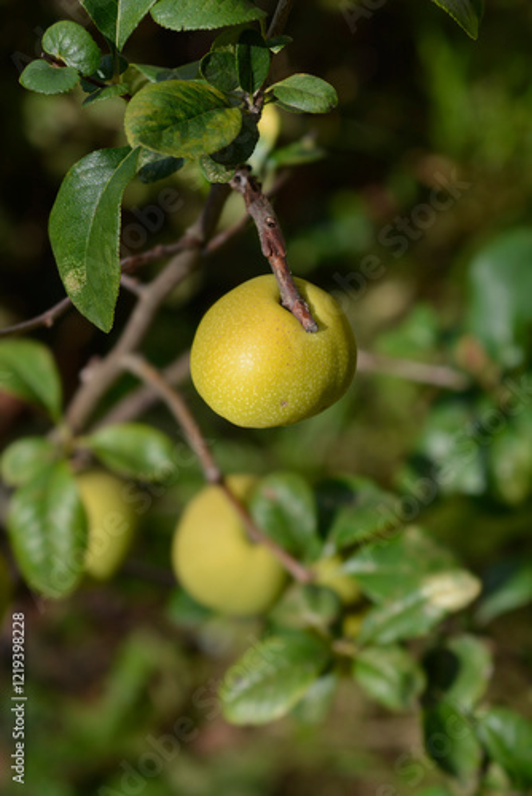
distance the small green fruit at (271, 355) and the glossy leaf at (91, 231)
[A] 1.2 in
[B] 2.0 in
[B] 2.0 in
What width must the gripper clear to close on the small green fruit at (271, 355)?
[A] 5.1 in
[B] 1.5 in
[C] 2.7 in
[B] 1.5 in
What depth does the camera see the glossy leaf at (91, 231) at?
[A] 14.6 in
[B] 20.7 in
[C] 10.2 in
[C] 10.2 in
how wide the glossy leaf at (91, 231) is (inches)?
0.6 in
